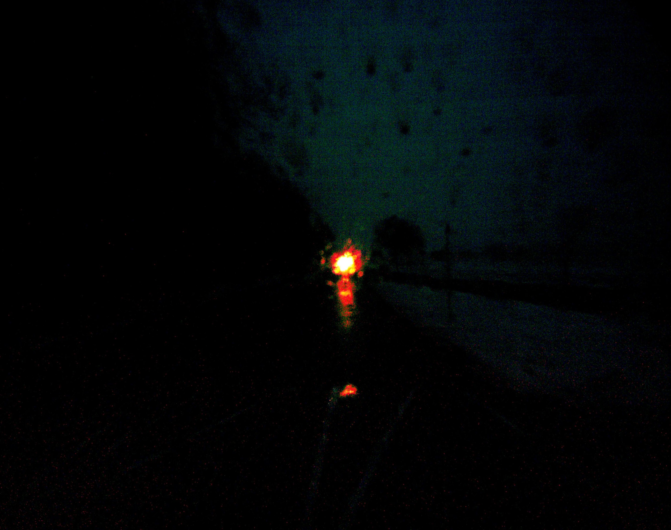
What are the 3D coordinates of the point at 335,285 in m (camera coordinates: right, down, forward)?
(-0.08, 1.33, 17.40)

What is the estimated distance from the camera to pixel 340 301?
34.5 ft

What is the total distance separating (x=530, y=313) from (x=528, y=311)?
0.51 meters

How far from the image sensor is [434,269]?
2765 cm

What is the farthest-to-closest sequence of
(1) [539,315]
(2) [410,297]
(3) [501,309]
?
(2) [410,297] → (3) [501,309] → (1) [539,315]

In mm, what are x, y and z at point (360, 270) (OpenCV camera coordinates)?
(4011, 405, 40354)

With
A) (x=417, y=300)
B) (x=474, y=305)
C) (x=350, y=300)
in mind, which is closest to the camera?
(x=474, y=305)

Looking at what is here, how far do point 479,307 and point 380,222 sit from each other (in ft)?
132

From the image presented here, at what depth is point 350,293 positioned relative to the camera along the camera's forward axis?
1313 cm

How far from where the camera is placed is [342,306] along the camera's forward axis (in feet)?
30.2

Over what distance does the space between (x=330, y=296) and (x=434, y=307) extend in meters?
6.01

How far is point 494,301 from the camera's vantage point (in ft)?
26.1

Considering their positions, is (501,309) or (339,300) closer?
(501,309)

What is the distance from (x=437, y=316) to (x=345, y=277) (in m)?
19.8

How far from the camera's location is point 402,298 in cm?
941

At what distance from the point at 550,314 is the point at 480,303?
6.06 ft

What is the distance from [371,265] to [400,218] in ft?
44.9

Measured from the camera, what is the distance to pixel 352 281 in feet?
68.1

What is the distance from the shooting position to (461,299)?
847cm

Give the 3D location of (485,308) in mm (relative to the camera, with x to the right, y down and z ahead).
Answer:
(4343, 1202, 6890)

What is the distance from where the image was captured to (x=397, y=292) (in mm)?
11194

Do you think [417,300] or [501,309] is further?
[417,300]
